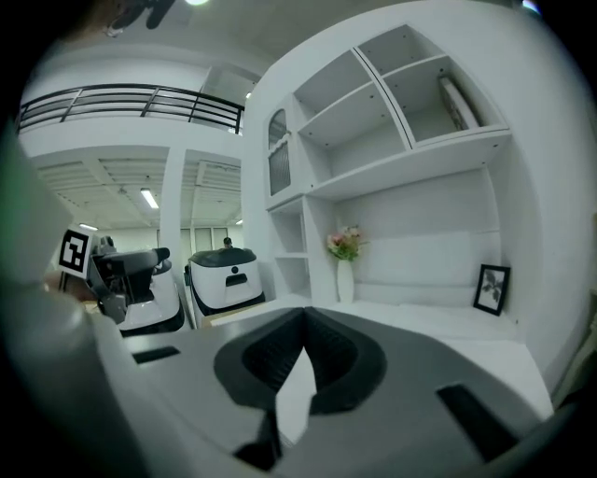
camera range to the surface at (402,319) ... 15.3 inches
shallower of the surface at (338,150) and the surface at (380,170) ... the surface at (380,170)
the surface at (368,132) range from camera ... 22.1 inches
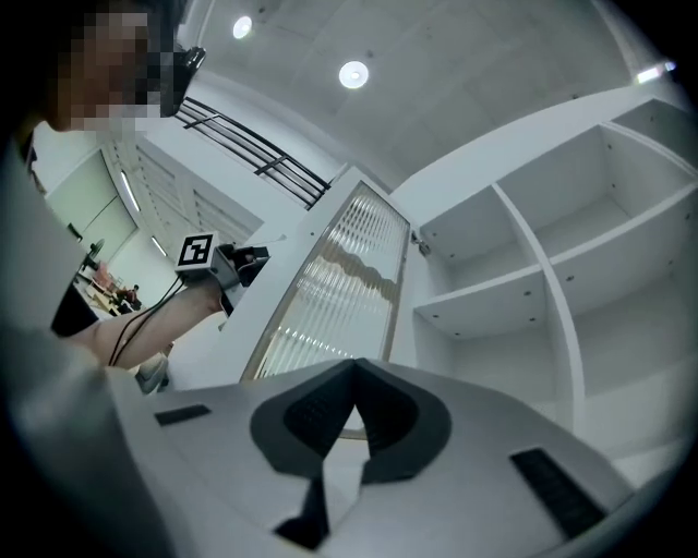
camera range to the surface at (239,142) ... 67.5 inches
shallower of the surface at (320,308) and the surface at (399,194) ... the surface at (320,308)
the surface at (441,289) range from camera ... 19.2 inches
